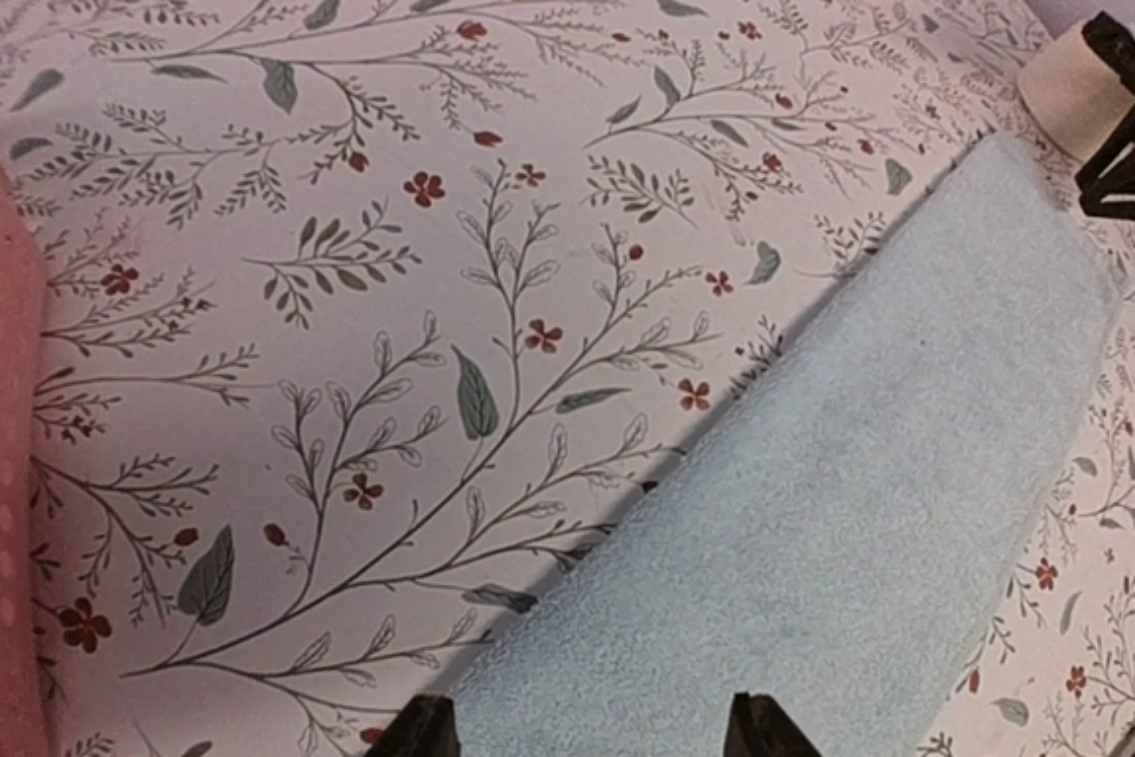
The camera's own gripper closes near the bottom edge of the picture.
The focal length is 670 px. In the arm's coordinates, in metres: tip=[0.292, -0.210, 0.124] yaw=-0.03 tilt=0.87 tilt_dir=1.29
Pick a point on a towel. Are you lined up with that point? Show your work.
Towel: at (826, 552)
Spot straight below the gripper: (488, 684)
Gap right in the image: about 0.131 m
Gap up in the image: about 0.046 m
Image right, in the arm's axes = (cos(yaw), sin(yaw)) = (cos(-0.03), sin(-0.03)) = (1.000, -0.030)
Image up, in the arm's axes = (-sin(yaw), cos(yaw)) = (0.030, 1.000)
Move = gap right * image right + gap up * image up = 0.131 * (1.000, -0.030) + 0.046 * (0.030, 1.000) = (0.132, 0.042) m
Goal = tip + move = (0.292, -0.210) + (0.132, 0.042) = (0.424, -0.168) m
Length of the move = sqrt(0.132^2 + 0.042^2) = 0.139 m
Lined up (within 0.02 m)? 0.139 >= 0.02, so no
